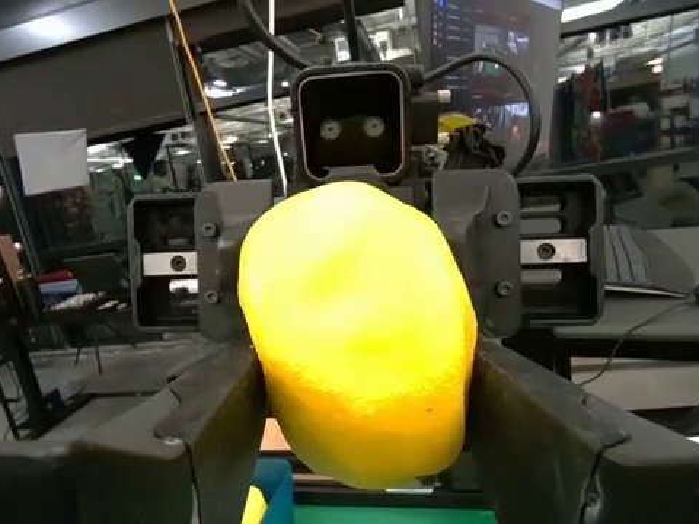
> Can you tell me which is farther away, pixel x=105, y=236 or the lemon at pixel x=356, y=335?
pixel x=105, y=236
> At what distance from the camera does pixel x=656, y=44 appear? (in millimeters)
2551 mm
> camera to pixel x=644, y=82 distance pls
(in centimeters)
260.4 cm
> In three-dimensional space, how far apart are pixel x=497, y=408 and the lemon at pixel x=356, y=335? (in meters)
0.030 m
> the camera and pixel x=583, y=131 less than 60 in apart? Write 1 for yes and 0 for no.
0
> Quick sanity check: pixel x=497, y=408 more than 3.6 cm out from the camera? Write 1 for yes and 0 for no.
1
